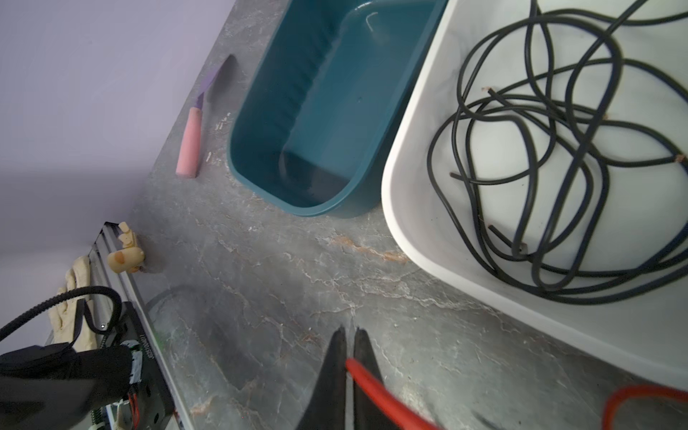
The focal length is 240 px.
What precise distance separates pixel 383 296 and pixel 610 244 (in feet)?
0.46

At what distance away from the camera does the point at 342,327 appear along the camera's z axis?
0.20 m

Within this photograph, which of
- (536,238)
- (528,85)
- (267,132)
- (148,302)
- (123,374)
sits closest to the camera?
(536,238)

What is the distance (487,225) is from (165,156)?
0.53 metres

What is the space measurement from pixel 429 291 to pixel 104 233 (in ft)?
2.09

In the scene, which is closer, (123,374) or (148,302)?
(123,374)

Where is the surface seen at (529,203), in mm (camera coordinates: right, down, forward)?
(81, -1, 108)

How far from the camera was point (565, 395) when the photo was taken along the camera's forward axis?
134mm

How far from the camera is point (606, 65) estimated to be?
0.513 feet

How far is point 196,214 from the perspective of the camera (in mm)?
351

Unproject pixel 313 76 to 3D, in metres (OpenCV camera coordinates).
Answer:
(-0.041, -0.142, 0.280)

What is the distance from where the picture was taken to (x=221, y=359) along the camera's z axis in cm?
26.3

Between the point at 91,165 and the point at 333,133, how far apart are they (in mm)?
491

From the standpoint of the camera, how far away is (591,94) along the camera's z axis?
0.16 metres

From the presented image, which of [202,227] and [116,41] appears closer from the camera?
[202,227]

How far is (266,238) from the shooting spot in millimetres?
272

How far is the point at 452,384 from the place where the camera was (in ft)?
0.52

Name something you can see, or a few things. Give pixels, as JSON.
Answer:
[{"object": "red cable", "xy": [372, 383]}, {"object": "black cables", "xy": [539, 149]}]
